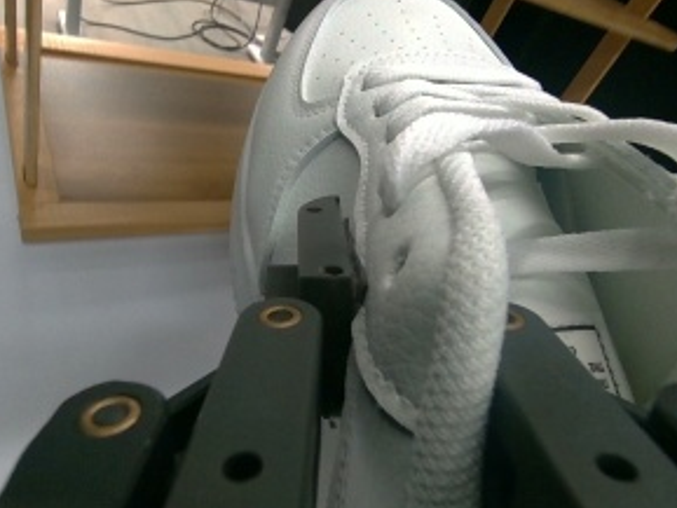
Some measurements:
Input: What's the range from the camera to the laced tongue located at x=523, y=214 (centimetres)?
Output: Approx. 13.3cm.
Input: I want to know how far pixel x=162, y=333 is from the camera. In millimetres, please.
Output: Approx. 255mm.
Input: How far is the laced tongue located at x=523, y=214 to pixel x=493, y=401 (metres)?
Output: Approx. 0.077m.
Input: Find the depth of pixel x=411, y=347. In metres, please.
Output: Approx. 0.080m.
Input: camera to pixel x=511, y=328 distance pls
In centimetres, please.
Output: Approx. 7.7cm.
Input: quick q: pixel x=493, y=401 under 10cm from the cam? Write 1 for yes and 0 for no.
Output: 1
